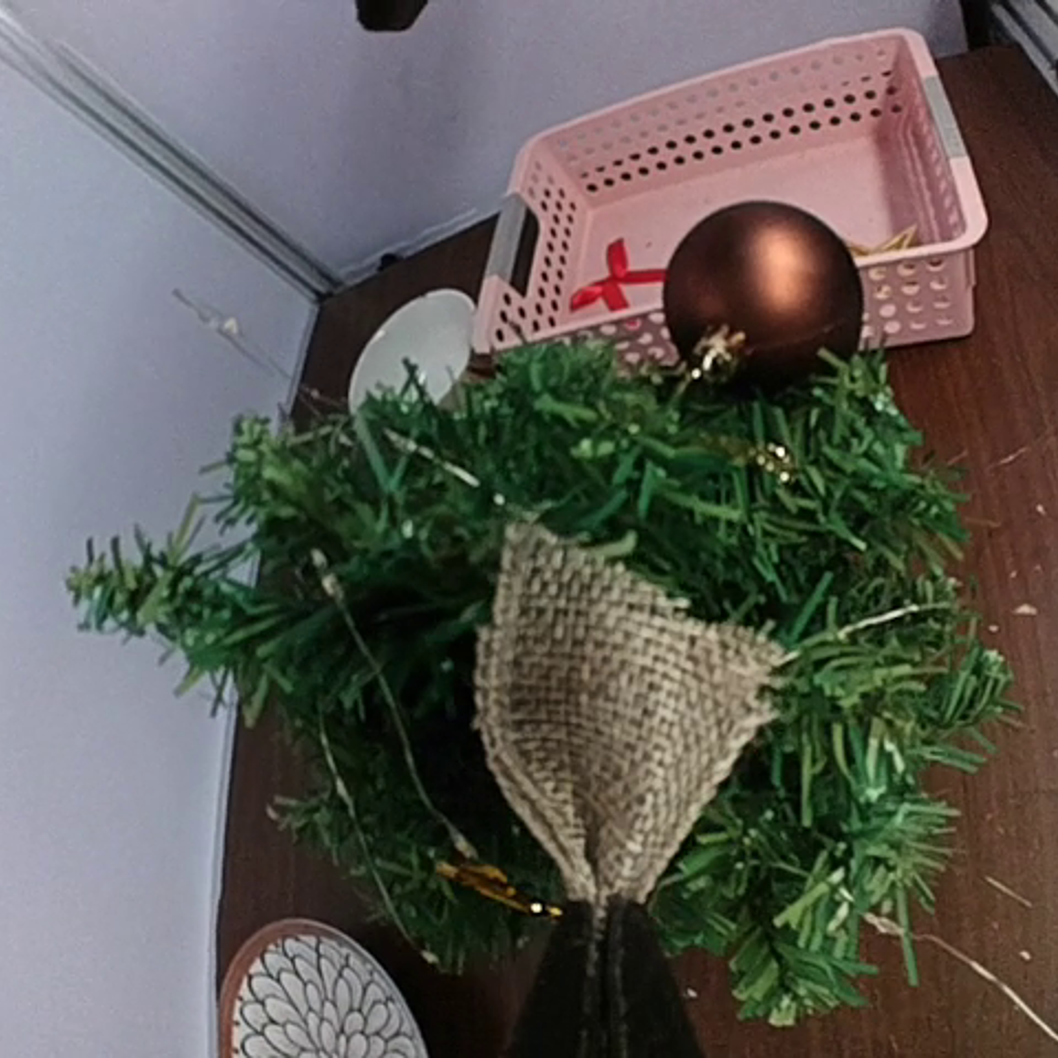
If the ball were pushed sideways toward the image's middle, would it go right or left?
Left.

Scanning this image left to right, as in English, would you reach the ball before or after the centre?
After.

